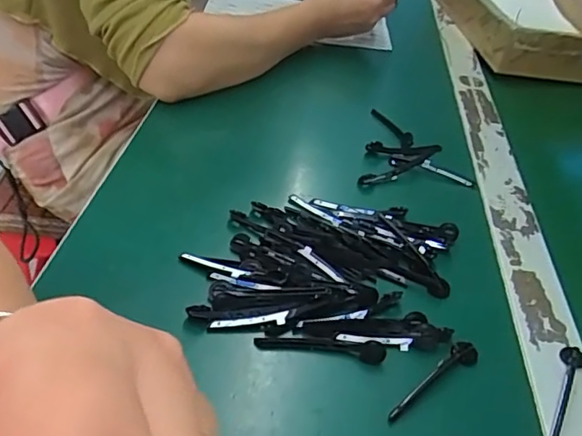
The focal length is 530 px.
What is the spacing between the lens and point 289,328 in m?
0.313

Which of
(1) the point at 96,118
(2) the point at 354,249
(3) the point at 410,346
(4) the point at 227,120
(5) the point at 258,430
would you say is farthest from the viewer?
(1) the point at 96,118

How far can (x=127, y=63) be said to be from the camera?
0.488m

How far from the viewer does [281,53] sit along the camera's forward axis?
0.550 metres

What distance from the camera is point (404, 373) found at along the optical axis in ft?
0.987

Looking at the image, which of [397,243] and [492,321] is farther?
[397,243]

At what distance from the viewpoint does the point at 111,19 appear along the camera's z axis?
46.2 centimetres

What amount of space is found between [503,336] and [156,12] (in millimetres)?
374

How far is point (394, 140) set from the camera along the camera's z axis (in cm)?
48.0

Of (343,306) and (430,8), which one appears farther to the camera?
(430,8)

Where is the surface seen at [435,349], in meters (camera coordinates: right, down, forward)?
(0.085, 0.078, 0.314)

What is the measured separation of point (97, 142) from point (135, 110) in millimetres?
66

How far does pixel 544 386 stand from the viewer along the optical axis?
30.5 cm

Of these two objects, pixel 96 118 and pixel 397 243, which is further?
pixel 96 118

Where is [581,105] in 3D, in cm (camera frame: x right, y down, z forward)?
(38.4, -14.9, 70.1)

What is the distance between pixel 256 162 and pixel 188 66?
10.6 centimetres

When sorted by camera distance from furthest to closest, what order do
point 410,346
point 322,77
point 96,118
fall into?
point 96,118 → point 322,77 → point 410,346

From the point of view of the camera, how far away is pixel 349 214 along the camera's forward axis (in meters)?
0.391

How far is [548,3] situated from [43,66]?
2.309 ft

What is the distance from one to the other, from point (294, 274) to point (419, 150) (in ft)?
0.640

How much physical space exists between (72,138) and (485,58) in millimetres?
530

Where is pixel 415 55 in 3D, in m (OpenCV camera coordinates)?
(0.153, -0.199, 0.653)

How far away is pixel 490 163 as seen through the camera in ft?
1.563
